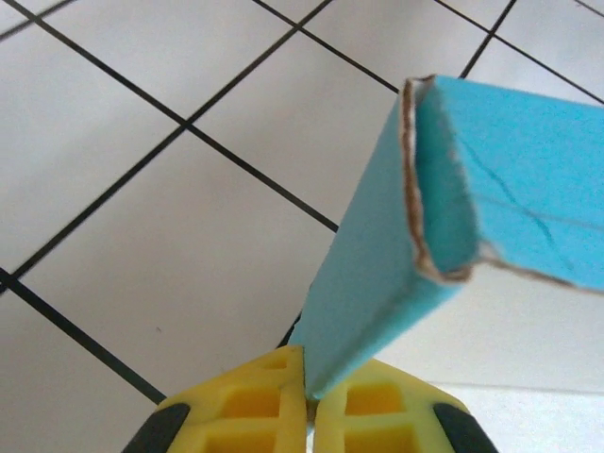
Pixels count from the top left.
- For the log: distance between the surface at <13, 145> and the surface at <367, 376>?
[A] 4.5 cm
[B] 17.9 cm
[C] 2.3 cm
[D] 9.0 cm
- B
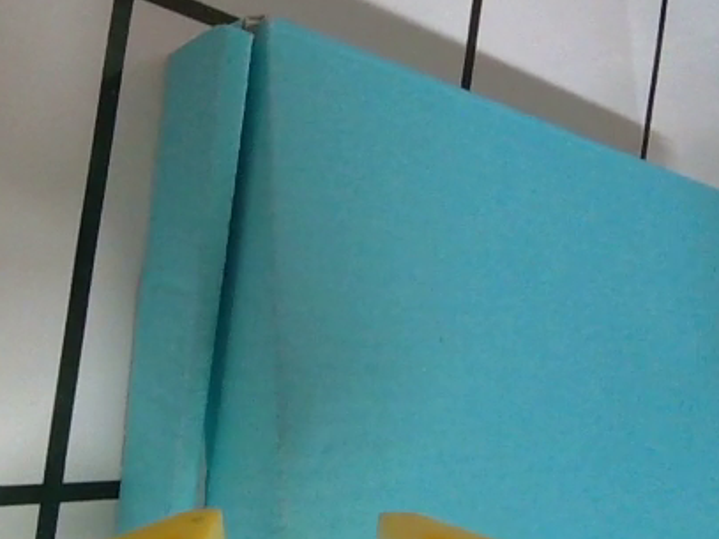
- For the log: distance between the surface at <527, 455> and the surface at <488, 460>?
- 1.2 cm.
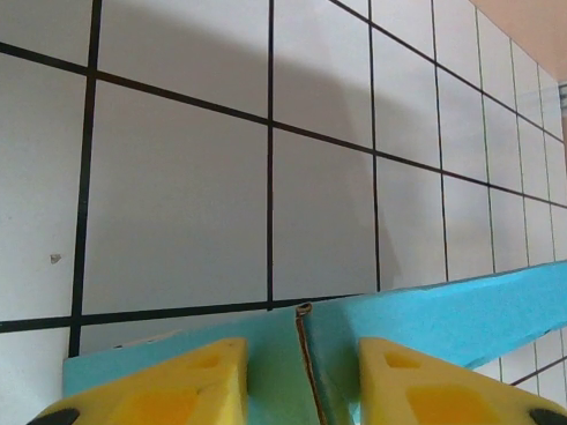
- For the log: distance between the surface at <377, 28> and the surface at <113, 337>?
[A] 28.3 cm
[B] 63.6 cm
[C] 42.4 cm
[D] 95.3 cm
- A
